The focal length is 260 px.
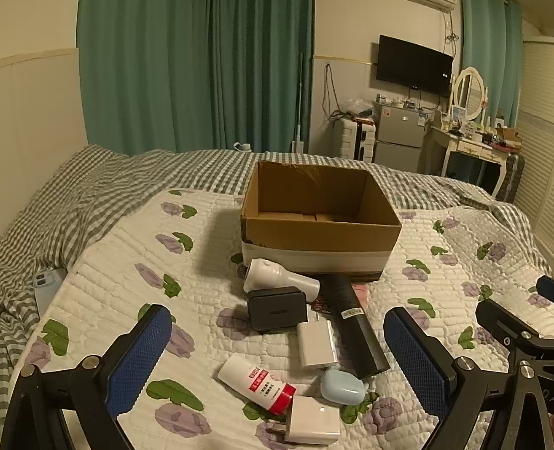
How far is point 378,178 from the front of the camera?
2.194 ft

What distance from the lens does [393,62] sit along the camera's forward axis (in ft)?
5.795

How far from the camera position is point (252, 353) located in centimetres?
26.8

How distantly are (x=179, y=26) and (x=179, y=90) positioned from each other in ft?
1.668

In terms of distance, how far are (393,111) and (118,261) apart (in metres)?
2.039

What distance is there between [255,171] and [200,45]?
81.39 inches

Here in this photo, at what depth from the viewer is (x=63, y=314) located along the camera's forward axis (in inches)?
7.05

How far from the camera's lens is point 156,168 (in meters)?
0.662

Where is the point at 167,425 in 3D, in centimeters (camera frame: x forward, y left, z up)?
(14.1, 8.5, -15.3)

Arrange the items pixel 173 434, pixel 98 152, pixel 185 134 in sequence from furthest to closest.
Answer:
pixel 185 134
pixel 98 152
pixel 173 434

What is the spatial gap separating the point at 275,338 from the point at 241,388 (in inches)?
3.10

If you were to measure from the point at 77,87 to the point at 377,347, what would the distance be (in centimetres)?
120.0

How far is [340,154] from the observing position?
6.349 ft

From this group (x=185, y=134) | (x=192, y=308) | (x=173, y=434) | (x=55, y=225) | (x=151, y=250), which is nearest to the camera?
(x=173, y=434)

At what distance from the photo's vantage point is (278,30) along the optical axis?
73.28 inches

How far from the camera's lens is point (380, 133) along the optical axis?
1.824 metres

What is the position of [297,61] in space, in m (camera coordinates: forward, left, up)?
(2.021, -0.186, 1.492)

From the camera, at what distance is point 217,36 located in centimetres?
185.9

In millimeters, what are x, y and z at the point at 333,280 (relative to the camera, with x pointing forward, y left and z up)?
(345, -77, -76)

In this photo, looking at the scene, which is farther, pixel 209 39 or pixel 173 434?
pixel 209 39

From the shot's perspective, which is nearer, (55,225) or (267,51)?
(55,225)

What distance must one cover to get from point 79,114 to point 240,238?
892 mm
